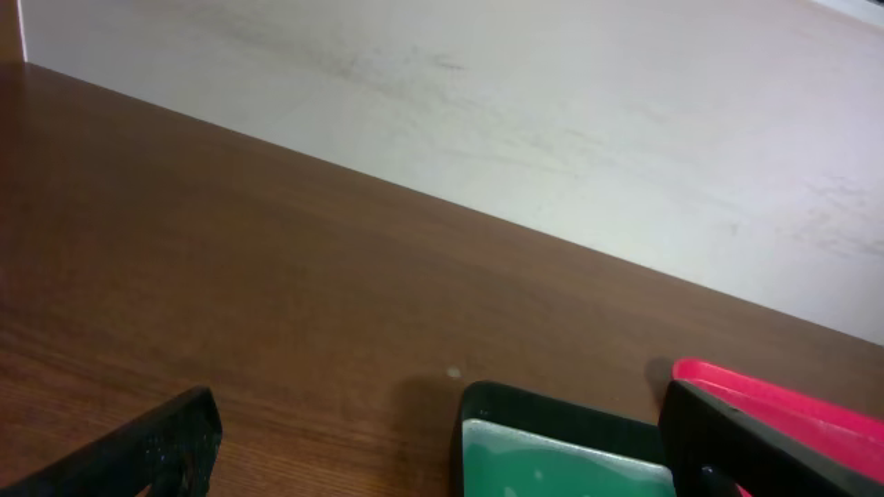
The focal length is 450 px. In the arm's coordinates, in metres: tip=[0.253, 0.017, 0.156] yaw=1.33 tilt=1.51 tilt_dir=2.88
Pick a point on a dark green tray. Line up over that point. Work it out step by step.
Dark green tray: pixel (557, 445)
Where the gripper would land: below the picture
Gap right in the picture ~ 0.136 m
Gap up in the picture ~ 0.134 m
Picture right, in the arm's axes = (cos(yaw), sin(yaw)) = (cos(1.33), sin(1.33)) = (0.238, 0.971)
Picture up, in the arm's axes = (-sin(yaw), cos(yaw)) = (-0.971, 0.238)
Move = gap right * picture right + gap up * picture up = 0.136 * (0.238, 0.971) + 0.134 * (-0.971, 0.238) = (-0.098, 0.164) m
Target = tip + move = (0.253, 0.017) + (-0.098, 0.164) = (0.155, 0.181) m
Distance to move = sqrt((-0.098)**2 + 0.164**2) = 0.191 m
Lined up before moving (within 0.02 m)? 0.191 >= 0.02, so no
